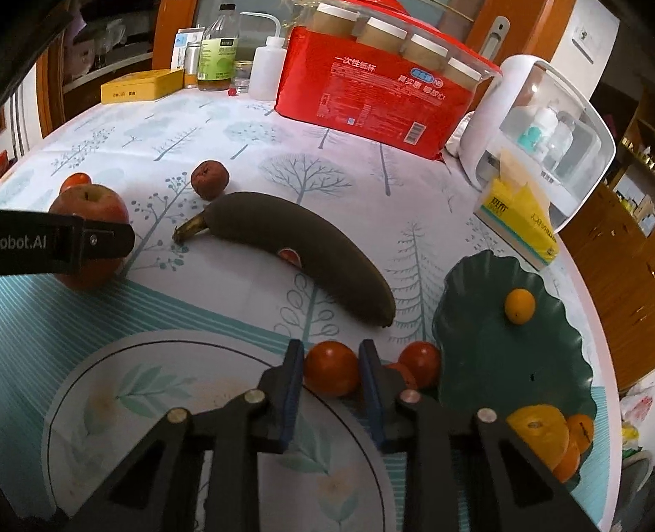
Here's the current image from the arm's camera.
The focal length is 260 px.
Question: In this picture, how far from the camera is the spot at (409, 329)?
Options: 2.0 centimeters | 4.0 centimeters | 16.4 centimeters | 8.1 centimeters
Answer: 16.4 centimeters

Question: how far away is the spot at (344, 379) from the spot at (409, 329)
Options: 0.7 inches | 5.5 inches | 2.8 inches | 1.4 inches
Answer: 2.8 inches

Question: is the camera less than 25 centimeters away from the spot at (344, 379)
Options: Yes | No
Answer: Yes

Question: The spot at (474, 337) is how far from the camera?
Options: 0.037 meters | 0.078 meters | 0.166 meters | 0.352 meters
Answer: 0.166 meters

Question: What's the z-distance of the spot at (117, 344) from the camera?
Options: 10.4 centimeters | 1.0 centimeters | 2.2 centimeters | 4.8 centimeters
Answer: 10.4 centimeters

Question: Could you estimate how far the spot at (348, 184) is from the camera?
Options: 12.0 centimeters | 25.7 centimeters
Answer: 25.7 centimeters

